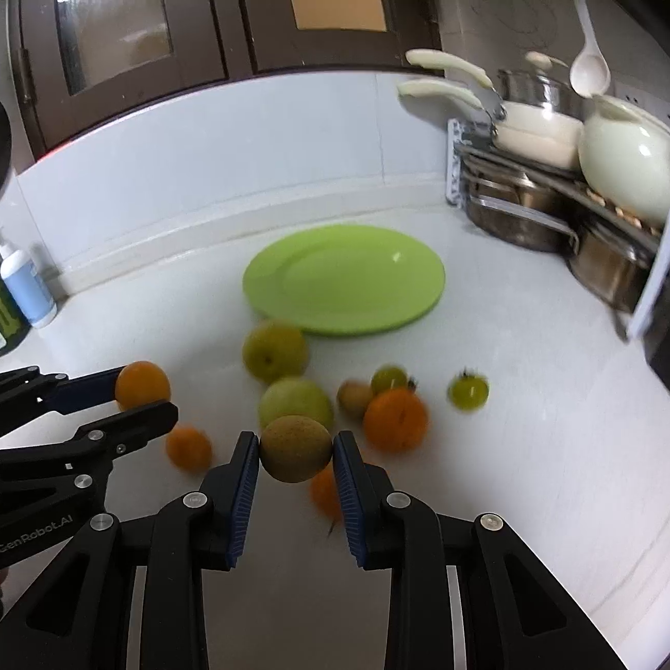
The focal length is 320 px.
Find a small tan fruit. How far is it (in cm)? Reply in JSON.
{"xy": [353, 395], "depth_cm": 21.1}
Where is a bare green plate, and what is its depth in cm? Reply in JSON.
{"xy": [342, 278], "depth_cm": 34.7}
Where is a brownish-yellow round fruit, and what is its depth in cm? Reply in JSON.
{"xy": [295, 448], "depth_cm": 11.2}
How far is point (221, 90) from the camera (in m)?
0.33
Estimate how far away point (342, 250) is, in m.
0.39
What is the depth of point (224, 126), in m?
0.36
